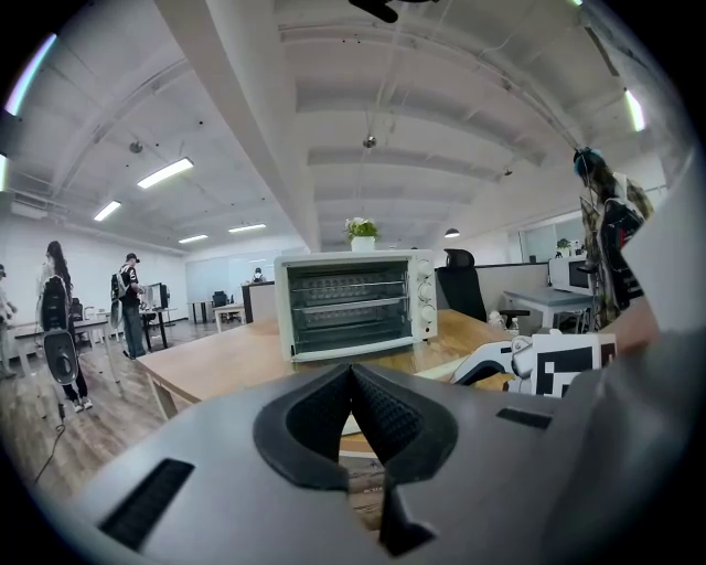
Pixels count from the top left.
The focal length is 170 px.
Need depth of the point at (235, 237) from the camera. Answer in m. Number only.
4.92
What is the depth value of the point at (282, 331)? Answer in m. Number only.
0.36
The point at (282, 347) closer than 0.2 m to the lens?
no
